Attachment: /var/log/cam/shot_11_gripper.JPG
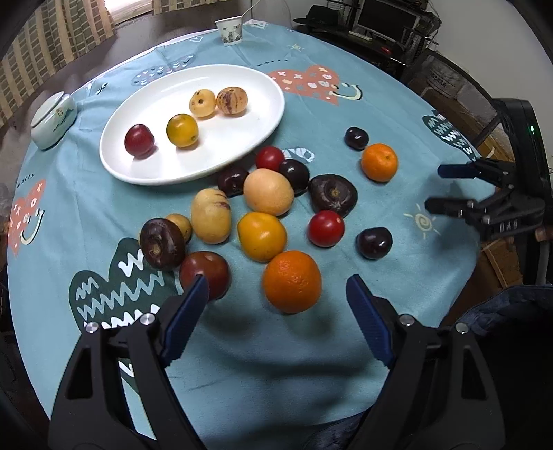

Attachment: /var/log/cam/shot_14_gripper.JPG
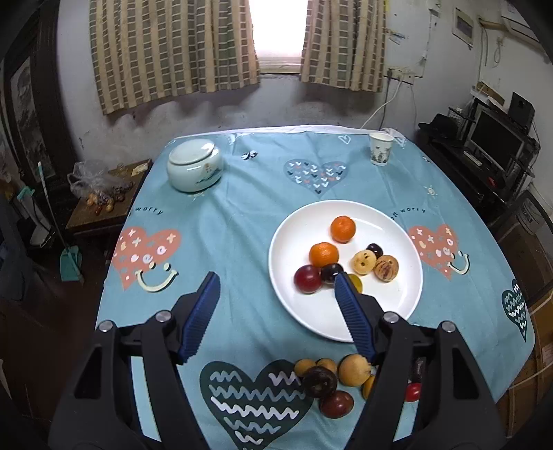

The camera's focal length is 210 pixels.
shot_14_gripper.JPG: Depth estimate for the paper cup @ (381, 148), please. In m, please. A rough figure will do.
0.51 m
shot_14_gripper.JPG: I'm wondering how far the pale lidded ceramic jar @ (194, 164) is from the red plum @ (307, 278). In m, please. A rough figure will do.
0.32 m
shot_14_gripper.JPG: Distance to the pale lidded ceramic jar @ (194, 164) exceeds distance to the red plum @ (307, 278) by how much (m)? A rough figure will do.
0.14 m
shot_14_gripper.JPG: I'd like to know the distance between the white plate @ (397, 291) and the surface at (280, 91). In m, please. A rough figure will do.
1.06 m
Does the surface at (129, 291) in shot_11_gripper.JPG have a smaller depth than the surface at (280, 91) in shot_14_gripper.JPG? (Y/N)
Y
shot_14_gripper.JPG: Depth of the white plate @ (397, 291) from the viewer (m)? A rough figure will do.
0.29 m
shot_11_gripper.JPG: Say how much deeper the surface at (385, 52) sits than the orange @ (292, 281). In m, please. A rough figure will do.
0.58 m
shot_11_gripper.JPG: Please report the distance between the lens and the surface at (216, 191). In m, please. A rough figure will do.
0.17 m
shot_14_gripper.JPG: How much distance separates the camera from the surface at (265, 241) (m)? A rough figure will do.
0.36 m
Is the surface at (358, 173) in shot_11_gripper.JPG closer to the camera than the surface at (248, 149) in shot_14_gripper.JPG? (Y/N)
Y
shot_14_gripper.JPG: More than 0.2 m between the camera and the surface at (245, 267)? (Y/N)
Y
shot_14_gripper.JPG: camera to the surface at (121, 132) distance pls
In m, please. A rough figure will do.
0.93 m
